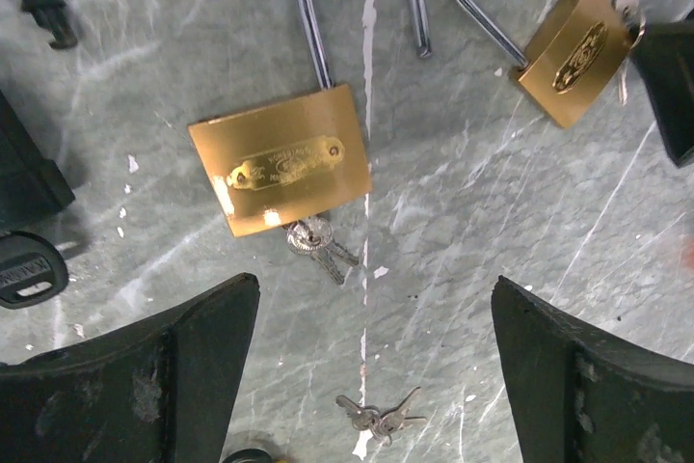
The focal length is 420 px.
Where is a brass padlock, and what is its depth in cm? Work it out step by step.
Location: (282, 156)
Edge pixels: (198, 154), (350, 90)
Span in the image = √((350 − 198)² + (154 − 90)²) = 165 px
Real span ≈ 6.6 cm
Distance = focal length × real span ÷ span in the image = 420 × 6.6 ÷ 165 = 16.8 cm
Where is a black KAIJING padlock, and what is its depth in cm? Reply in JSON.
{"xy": [27, 192], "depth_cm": 13.8}
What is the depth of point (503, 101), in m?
0.218
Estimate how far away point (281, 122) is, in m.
0.166
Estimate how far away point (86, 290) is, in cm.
18.1
